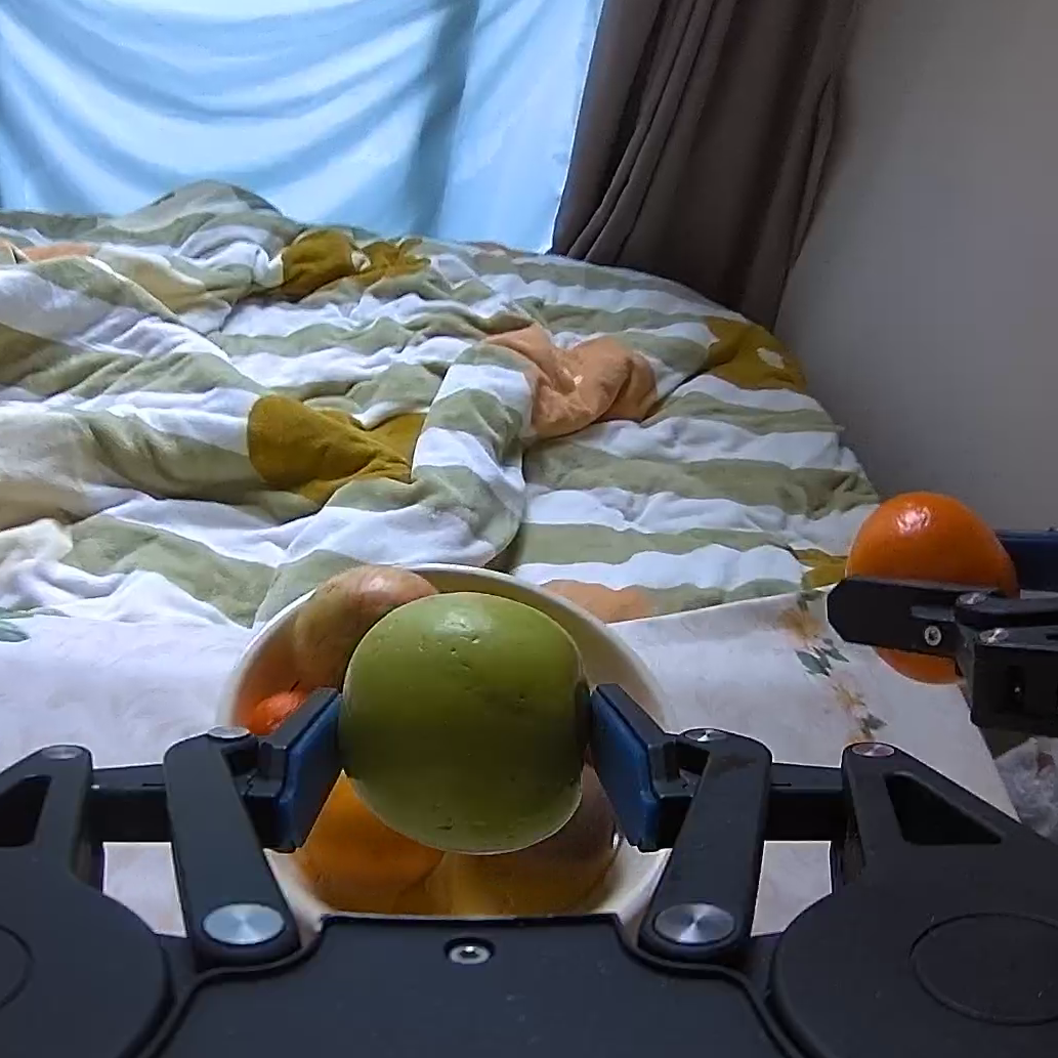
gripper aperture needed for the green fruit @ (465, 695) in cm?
4.2
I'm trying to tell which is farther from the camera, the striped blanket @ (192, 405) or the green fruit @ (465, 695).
striped blanket
